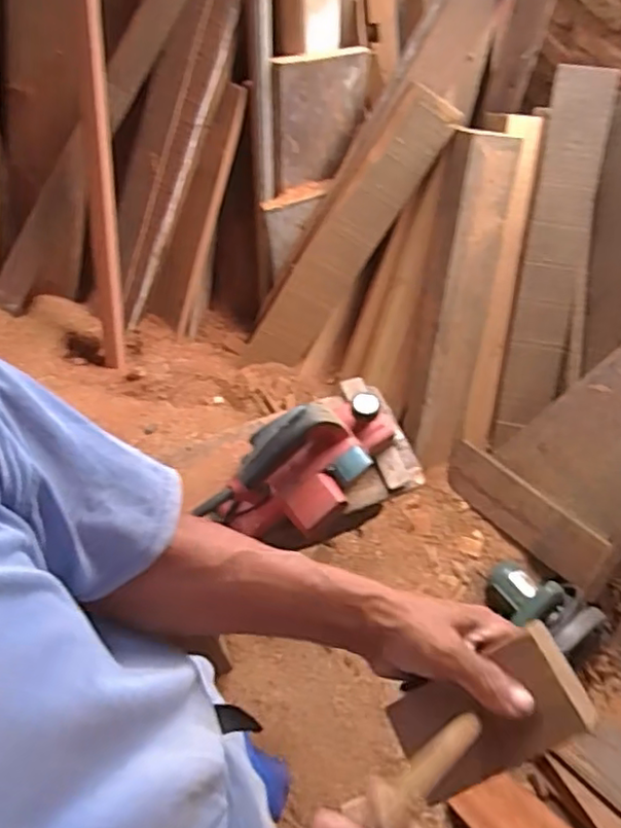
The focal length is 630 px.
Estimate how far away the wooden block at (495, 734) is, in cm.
42.6
